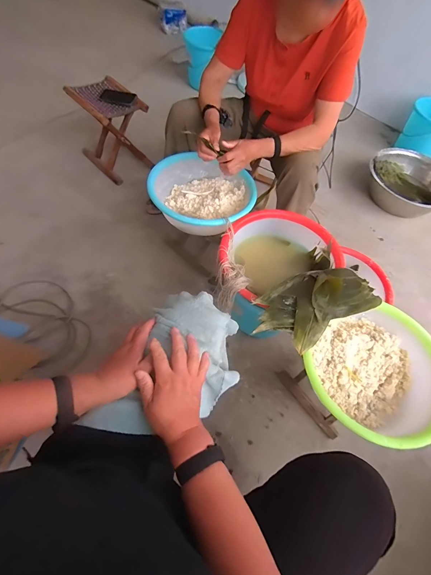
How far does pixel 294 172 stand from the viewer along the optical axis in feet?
3.000

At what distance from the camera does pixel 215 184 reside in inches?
44.52

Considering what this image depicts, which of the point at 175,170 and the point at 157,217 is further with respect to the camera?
the point at 157,217

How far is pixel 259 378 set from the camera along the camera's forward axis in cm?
101.5

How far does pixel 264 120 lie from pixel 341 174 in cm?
64.6

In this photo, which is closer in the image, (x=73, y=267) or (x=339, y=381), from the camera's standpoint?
(x=339, y=381)

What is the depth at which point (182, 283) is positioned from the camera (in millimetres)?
1234

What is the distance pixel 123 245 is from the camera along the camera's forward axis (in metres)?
1.358

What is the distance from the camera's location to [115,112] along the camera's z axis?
1405 mm

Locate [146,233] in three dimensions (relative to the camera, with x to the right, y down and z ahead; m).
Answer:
(-0.335, -0.263, 1.404)

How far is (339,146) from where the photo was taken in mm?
2180

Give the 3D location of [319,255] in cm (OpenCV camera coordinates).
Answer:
(34.6, -10.6, 94.5)

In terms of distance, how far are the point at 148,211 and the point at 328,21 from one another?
966 millimetres

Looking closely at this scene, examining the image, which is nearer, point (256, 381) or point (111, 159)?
point (256, 381)

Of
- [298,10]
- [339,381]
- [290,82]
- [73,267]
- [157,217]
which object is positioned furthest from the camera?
[157,217]

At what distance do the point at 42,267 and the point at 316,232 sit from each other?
1.101 meters

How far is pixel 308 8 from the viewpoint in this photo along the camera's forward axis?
0.811 m

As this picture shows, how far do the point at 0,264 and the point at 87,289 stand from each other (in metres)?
0.420

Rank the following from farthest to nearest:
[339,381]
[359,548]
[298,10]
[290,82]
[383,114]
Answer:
[383,114] → [290,82] → [298,10] → [339,381] → [359,548]

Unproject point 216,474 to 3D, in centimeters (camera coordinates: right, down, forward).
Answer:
(0.2, 25.7, 39.2)

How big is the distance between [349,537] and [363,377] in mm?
358

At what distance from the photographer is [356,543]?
46.9 centimetres

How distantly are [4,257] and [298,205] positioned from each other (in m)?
1.261
